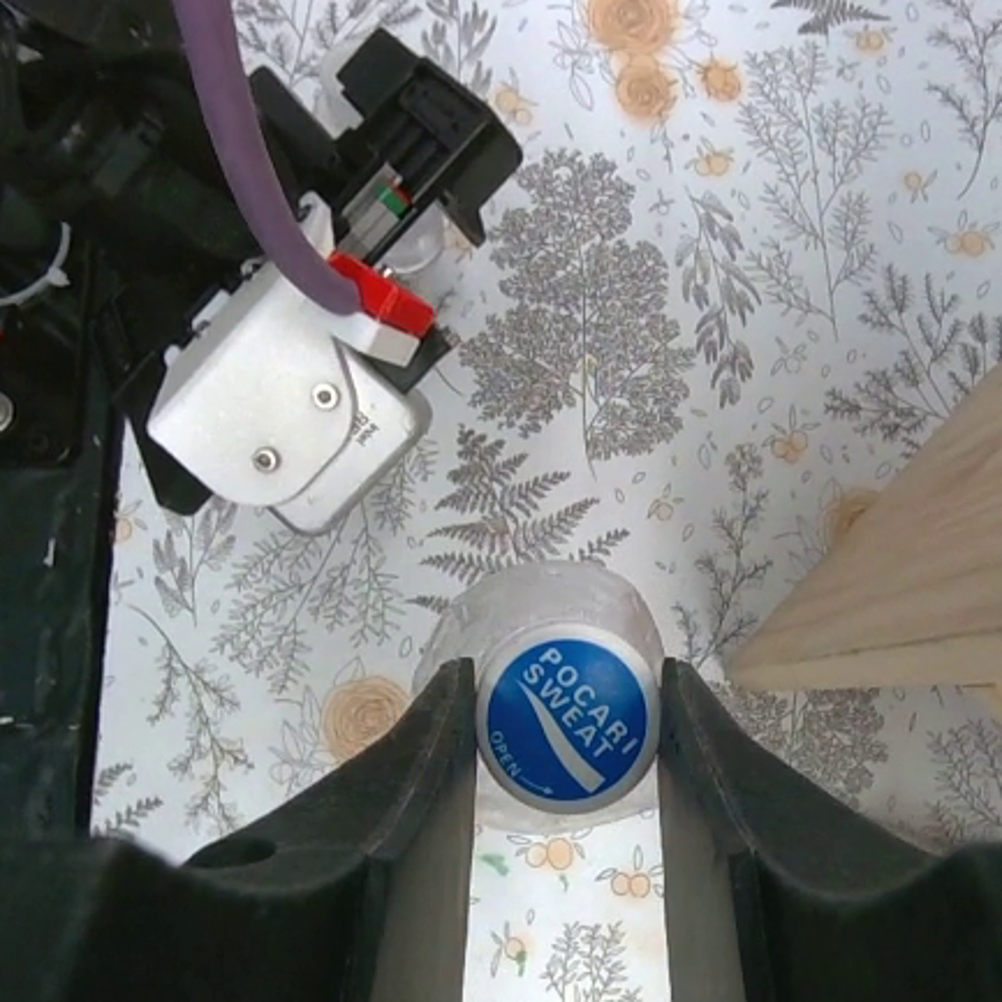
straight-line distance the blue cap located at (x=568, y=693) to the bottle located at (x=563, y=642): 0.8 cm
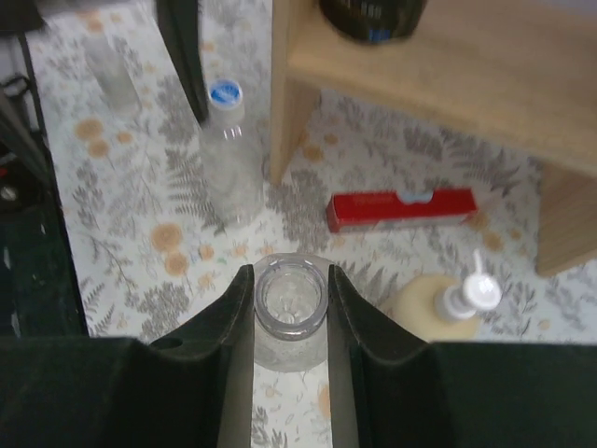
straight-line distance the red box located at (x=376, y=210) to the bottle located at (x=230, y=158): 19.9 cm
